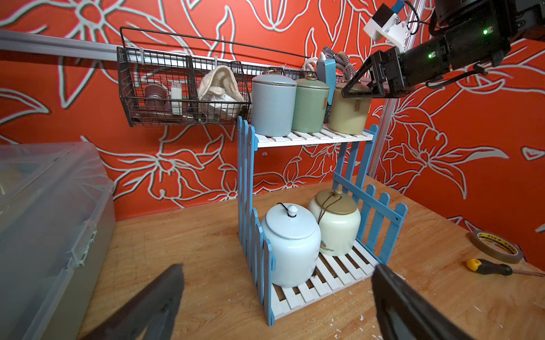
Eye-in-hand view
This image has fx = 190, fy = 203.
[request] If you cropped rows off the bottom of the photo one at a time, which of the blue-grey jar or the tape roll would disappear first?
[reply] the tape roll
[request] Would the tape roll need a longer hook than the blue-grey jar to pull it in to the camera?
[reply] yes
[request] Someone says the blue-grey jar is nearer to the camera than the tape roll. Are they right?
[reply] yes
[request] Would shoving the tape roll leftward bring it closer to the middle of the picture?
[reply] yes
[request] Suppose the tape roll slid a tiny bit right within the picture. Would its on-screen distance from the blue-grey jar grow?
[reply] yes
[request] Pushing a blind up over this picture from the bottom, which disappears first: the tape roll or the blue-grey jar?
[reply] the tape roll
